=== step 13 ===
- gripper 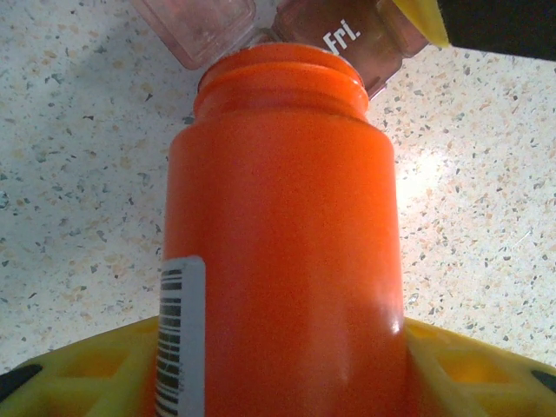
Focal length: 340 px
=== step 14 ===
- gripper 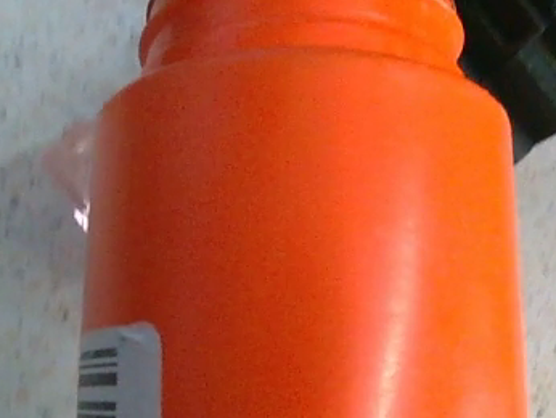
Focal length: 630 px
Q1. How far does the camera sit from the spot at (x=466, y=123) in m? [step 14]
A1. It's roughly 0.067 meters from the lens.

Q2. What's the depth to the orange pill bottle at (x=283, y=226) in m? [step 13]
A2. Roughly 0.059 meters.

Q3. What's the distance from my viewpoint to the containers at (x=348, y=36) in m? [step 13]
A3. Around 0.106 meters.

